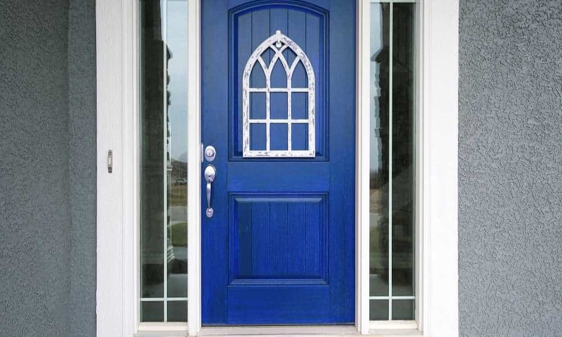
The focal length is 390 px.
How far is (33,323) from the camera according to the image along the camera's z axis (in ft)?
5.87

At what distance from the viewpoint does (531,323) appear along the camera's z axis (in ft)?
6.72

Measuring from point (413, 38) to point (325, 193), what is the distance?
39.4 inches

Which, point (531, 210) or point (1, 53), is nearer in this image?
point (1, 53)

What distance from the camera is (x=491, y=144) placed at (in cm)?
205

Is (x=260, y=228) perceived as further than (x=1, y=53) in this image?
Yes

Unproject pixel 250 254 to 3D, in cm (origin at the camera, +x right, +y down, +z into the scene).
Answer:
(-18, 49, 224)

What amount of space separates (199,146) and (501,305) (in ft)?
6.01

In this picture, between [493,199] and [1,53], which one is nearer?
[1,53]

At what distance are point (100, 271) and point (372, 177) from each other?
5.10 ft

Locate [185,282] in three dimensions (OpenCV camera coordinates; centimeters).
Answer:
(-53, 64, 218)

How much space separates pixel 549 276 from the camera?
2.04 meters

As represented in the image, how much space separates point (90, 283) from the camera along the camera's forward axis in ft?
6.75

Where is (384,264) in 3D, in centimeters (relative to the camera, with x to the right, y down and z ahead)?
(59, 55, 221)

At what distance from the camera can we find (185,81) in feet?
7.11

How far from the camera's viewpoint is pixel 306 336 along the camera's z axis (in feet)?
6.98

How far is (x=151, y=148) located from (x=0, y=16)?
87 centimetres

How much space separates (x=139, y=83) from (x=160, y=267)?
3.36 feet

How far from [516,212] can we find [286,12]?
1666mm

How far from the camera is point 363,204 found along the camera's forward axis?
2146 mm

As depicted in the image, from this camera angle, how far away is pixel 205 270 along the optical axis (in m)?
2.22
